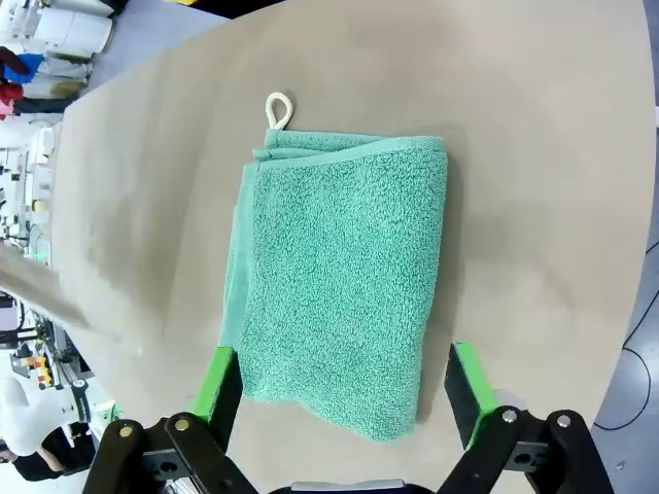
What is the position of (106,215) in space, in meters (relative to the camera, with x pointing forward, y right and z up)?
(0.546, -0.377, 0.064)

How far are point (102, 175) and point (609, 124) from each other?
2.261 ft

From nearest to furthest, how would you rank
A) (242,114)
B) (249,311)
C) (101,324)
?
(249,311) < (242,114) < (101,324)

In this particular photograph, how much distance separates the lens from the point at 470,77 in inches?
7.97

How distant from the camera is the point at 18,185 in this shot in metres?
2.924

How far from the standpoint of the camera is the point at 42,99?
11.811 ft

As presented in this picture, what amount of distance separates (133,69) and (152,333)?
413mm

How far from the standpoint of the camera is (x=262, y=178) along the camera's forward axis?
0.281 m

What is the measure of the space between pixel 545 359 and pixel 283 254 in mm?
188

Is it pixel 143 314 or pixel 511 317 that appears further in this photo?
pixel 143 314

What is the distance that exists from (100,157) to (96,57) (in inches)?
172.97

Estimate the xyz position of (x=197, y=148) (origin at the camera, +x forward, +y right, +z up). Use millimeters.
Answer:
(369, -143, 112)

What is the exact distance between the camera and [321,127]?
271 millimetres

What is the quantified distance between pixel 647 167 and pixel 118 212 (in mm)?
617

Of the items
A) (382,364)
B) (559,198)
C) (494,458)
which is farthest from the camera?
(382,364)

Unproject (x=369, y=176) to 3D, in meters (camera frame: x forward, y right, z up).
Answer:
(0.213, 0.022, 0.045)

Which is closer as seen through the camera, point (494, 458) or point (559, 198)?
point (494, 458)

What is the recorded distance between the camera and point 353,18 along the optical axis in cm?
24.8

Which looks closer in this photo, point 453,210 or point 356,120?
point 453,210

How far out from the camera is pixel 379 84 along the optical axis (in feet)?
0.788

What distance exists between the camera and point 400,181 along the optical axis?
20.1 cm

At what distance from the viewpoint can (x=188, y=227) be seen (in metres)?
0.382

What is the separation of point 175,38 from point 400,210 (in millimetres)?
2769
